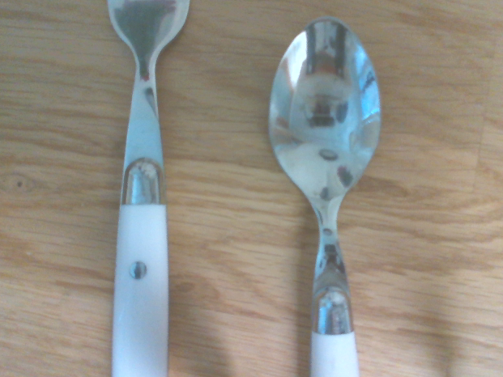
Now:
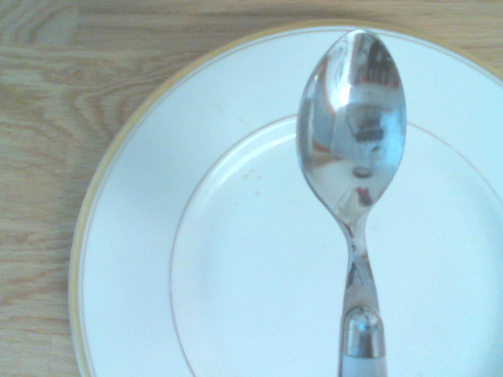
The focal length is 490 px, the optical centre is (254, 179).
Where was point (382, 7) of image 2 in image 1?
out of view
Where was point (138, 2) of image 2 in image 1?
out of view
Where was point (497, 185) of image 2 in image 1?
out of view
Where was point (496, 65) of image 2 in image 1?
out of view
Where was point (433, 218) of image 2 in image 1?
out of view
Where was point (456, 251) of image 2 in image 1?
out of view
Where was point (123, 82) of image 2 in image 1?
out of view
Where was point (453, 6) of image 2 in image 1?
out of view
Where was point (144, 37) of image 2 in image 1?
out of view
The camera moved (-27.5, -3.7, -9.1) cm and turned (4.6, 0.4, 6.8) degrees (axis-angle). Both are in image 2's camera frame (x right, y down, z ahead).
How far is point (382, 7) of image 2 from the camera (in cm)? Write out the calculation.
Match in image 1: out of view, so can't triangulate
Depth ≈ 26.1 cm
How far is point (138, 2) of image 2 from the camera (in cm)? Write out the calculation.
Match in image 1: out of view, so can't triangulate
Depth ≈ 25.9 cm
